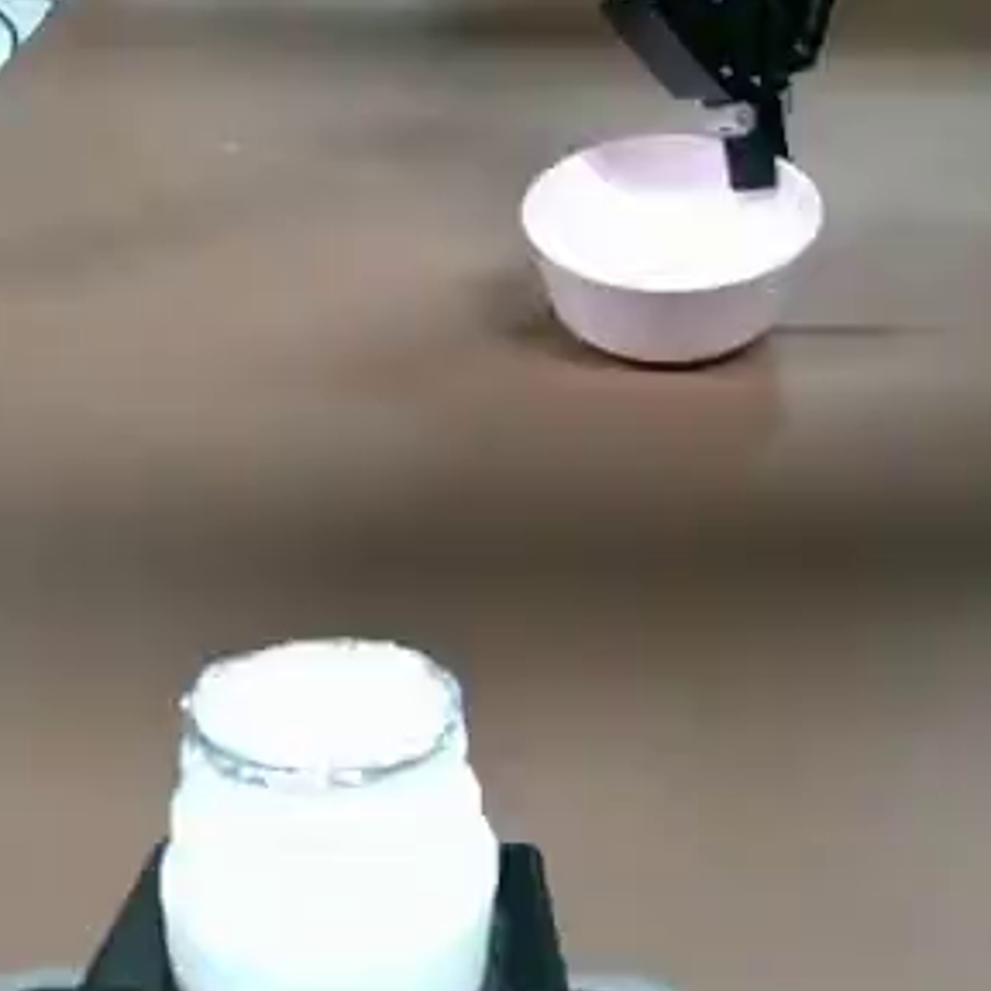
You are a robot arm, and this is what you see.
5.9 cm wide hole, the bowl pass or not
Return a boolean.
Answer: False
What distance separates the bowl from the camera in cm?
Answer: Its depth is about 53.2 cm.
